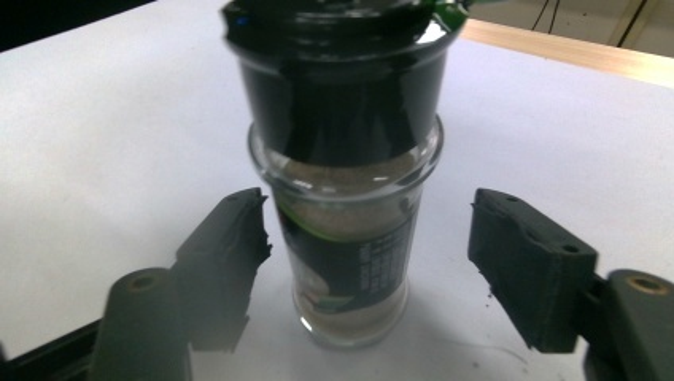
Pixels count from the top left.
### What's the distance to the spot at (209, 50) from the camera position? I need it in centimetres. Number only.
29.2

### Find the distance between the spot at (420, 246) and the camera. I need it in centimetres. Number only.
14.4

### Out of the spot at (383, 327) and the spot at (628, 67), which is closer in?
spot at (383, 327)

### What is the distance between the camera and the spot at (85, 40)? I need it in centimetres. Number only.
32.2

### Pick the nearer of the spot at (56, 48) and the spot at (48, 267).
spot at (48, 267)

